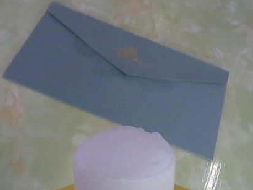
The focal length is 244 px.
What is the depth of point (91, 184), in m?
0.051
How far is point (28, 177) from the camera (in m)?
0.204
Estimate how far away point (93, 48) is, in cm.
26.4
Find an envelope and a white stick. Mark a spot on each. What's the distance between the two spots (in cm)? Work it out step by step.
Envelope: at (109, 78), depth ≈ 25.2 cm
White stick: at (123, 183), depth ≈ 4.9 cm
Offset in the image plane ≈ 4.3 cm
Depth offset = 25.2 − 4.9 = 20.3 cm
Total distance = √(offset in the image plane² + depth offset²) = √(4.3² + 20.3²) = 20.8 cm
